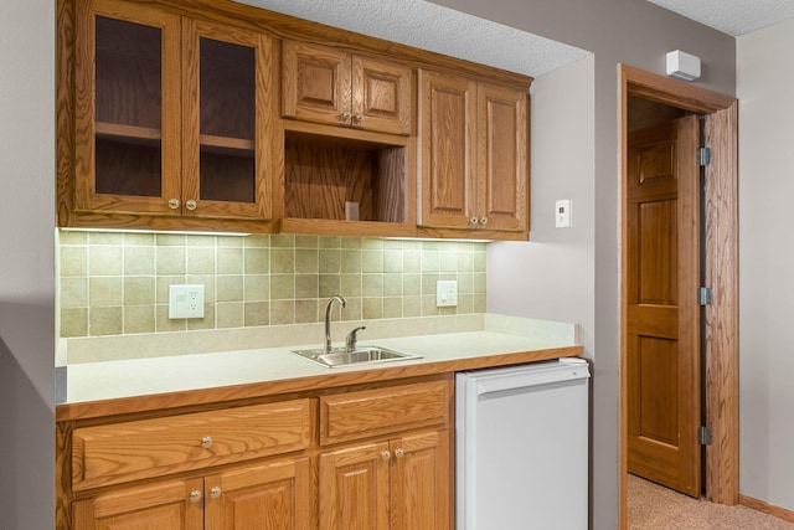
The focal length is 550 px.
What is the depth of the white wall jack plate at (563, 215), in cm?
238.7
